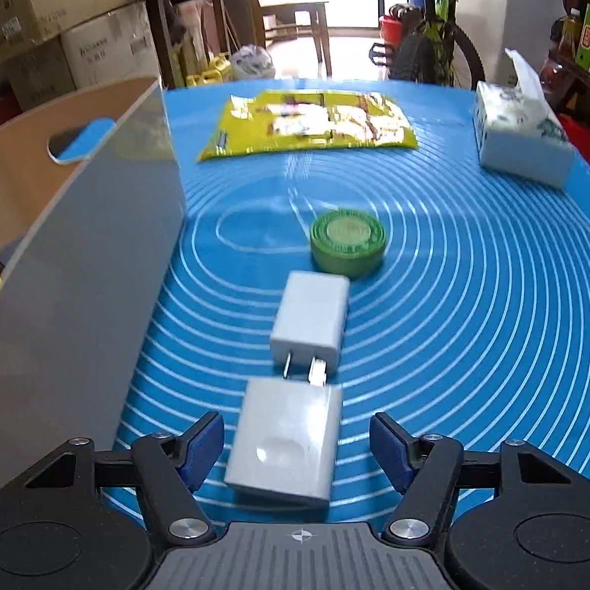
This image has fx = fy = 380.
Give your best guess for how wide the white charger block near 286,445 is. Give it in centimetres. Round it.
It measures about 4 cm.

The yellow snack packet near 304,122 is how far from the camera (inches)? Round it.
Roughly 14 in.

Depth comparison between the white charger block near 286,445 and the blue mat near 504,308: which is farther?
The farther one is the blue mat.

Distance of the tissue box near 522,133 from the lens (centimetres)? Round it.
Roughly 26 cm.

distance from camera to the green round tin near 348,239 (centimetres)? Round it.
It's roughly 23 cm from the lens.

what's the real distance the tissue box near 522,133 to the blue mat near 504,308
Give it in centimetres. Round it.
18 cm or so.

